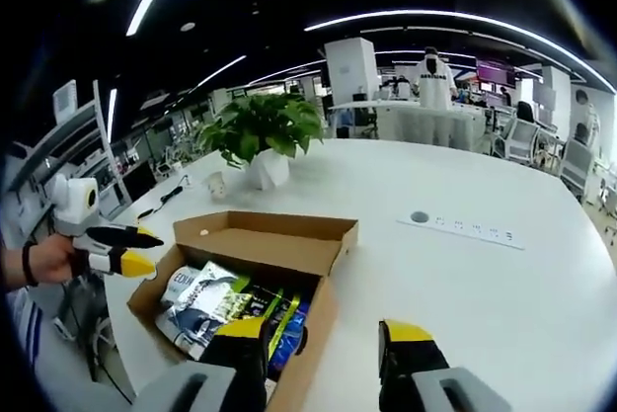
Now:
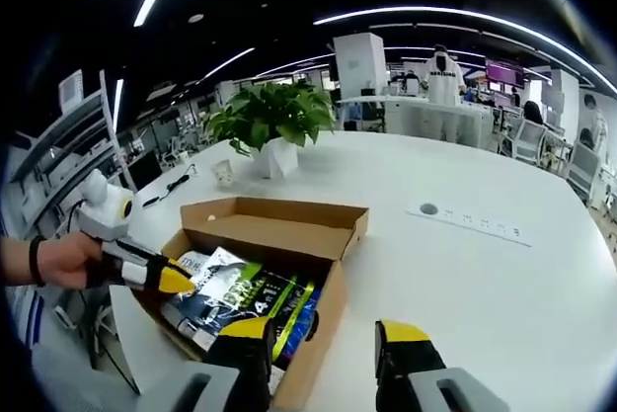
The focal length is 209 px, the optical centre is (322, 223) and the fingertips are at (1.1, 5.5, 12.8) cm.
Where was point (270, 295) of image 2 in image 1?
[258, 308]
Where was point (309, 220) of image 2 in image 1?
[298, 233]
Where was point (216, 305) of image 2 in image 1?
[207, 319]
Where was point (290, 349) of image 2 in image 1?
[281, 361]
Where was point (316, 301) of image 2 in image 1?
[305, 315]
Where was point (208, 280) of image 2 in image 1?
[199, 294]
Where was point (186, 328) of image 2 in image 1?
[182, 342]
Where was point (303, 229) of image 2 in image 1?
[292, 243]
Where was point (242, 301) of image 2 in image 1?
[231, 315]
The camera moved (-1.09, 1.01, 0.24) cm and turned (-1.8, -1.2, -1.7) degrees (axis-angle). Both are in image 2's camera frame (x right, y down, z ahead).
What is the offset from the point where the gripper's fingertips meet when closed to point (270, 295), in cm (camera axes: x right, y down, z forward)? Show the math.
Match in image 1: (258, 308)
Lens distortion: small
Corrected for the turn = (258, 308) rotated by (1.8, 1.2, 1.7) degrees = (261, 298)
Shift in x = 261 - 270 = -9 px, too small to triangulate
Estimated depth ≈ 22.1 cm
Right of the camera ≈ -5.9 cm
Down from the camera ≈ 8.1 cm
Offset = (right, down, depth) - fingertips = (-5.9, 8.1, 22.1) - (1.1, 5.5, 12.8) = (-7.0, 2.6, 9.3) cm
Would the fingertips close on that exact spot? no
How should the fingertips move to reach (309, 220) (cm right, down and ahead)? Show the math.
Match in image 1: (298, 233)
Lens distortion: small
Corrected for the turn = (298, 233) rotated by (1.8, 1.2, 1.7) degrees = (302, 226)
Shift in x = 302 - 309 = -7 px, too small to triangulate
Estimated depth ≈ 38.7 cm
Right of the camera = (x - centre x) * depth / focal length = (309 - 322) * 38.7 / 209 = -2.4 cm
Down from the camera = (y - centre y) * depth / focal length = (220 - 223) * 38.7 / 209 = -0.6 cm
Offset = (right, down, depth) - fingertips = (-2.4, -0.6, 38.7) - (1.1, 5.5, 12.8) = (-3.5, -6.1, 25.9) cm
Would the fingertips close on that exact spot? no
